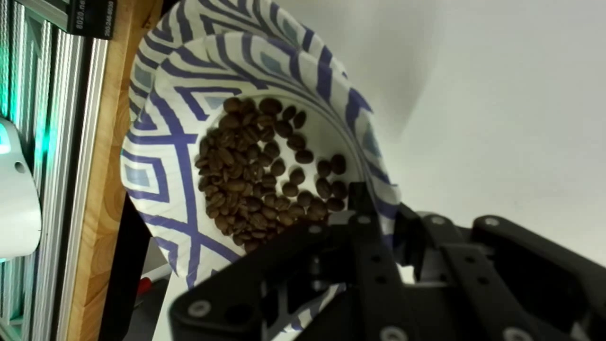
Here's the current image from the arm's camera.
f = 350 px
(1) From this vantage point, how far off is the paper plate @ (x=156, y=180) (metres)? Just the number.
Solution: 0.202
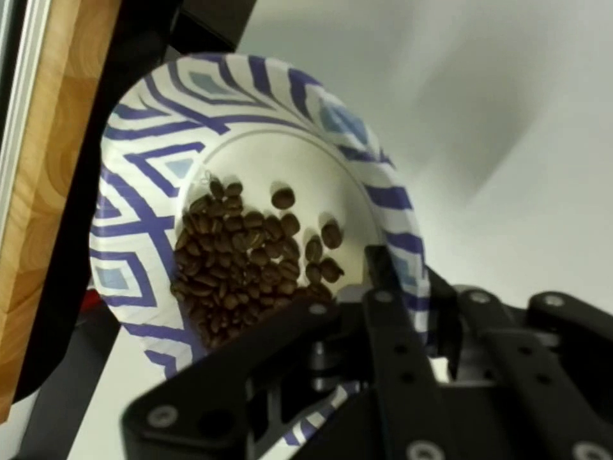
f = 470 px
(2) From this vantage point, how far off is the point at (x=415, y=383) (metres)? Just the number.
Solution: 0.088
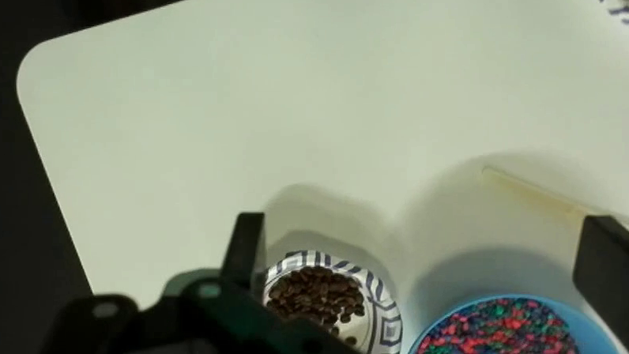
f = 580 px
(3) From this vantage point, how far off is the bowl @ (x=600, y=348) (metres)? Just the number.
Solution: 0.480
